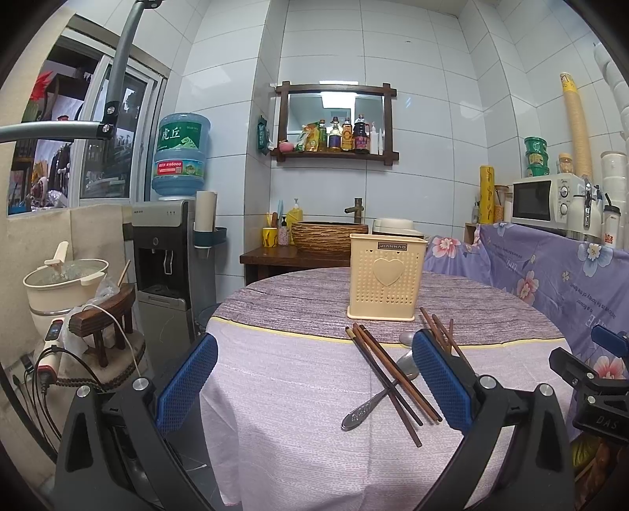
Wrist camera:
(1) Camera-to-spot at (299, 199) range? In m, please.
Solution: 1.445 m
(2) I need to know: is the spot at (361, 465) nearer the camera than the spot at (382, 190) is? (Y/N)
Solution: Y
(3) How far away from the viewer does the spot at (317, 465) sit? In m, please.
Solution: 0.147 m
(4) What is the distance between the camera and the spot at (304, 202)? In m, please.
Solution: 1.445 m
